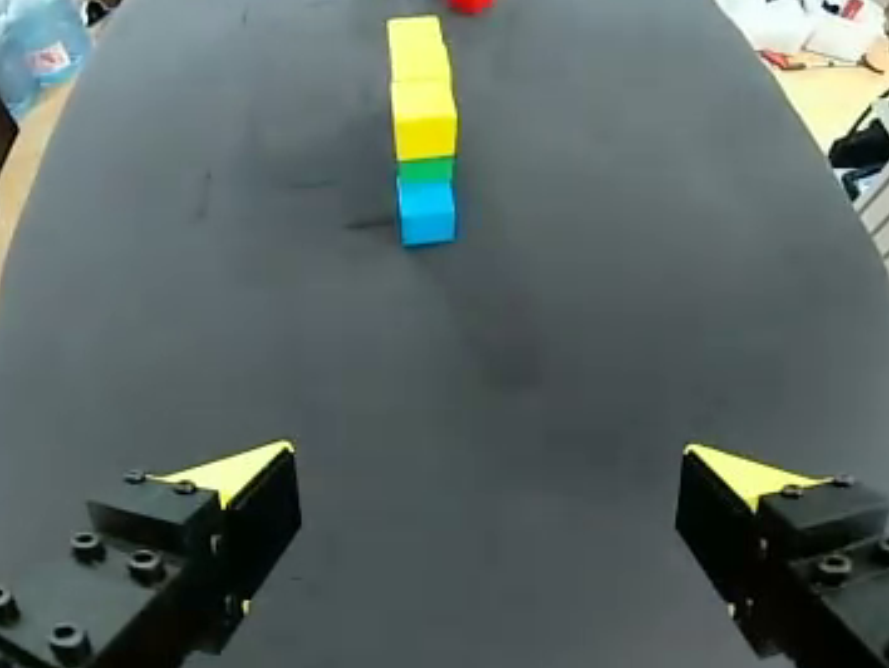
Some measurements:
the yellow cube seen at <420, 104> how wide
3.1 centimetres.
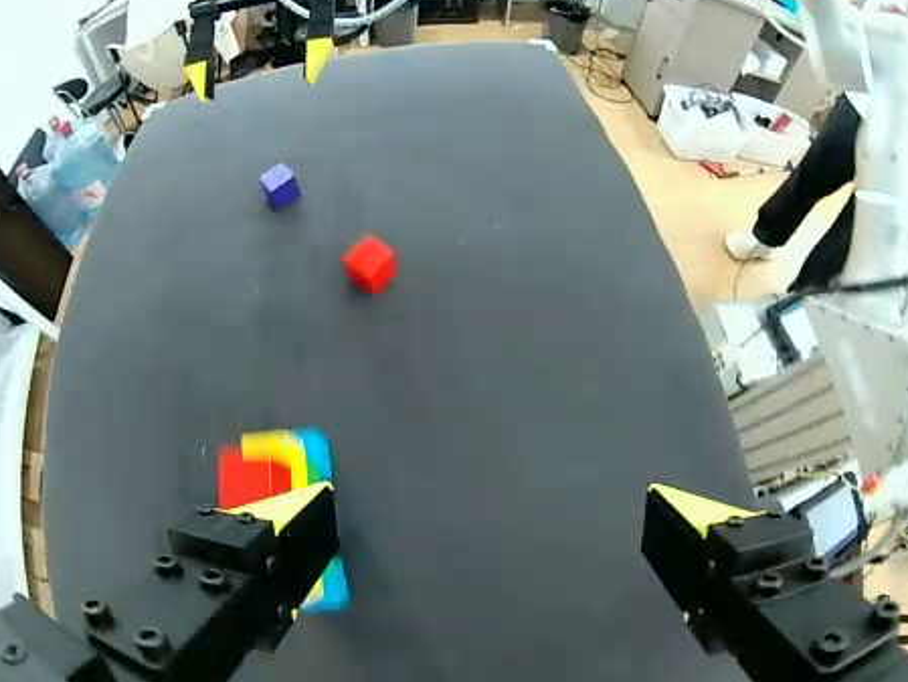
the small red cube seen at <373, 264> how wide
4.1 centimetres.
